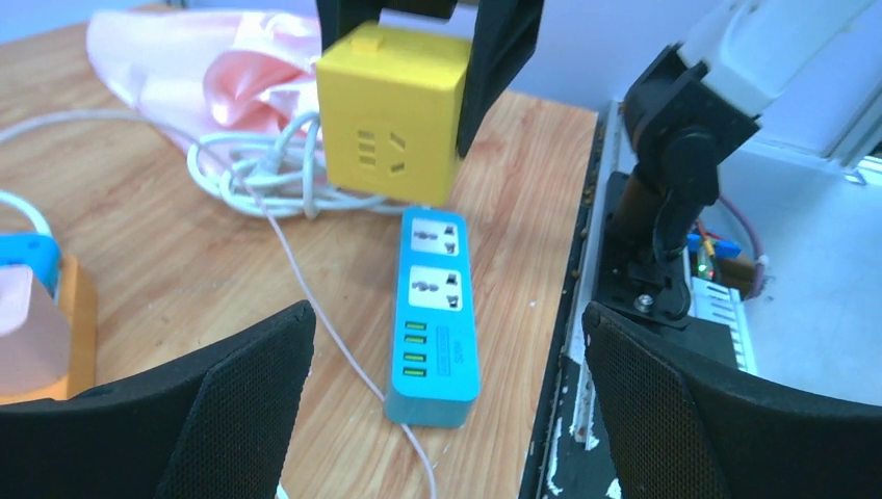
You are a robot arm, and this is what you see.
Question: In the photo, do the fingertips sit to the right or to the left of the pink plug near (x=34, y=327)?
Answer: right

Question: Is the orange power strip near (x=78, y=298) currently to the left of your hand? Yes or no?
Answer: yes

